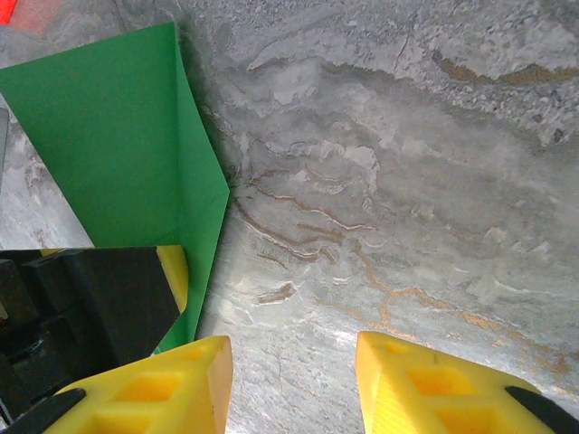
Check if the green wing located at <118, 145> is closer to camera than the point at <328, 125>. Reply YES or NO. NO
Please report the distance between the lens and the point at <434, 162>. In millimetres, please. 113 mm
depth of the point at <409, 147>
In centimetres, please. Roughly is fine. 12 cm
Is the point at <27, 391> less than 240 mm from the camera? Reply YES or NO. YES
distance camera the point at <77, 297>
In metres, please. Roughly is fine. 0.14 m
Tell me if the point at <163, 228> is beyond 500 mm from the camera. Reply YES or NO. NO
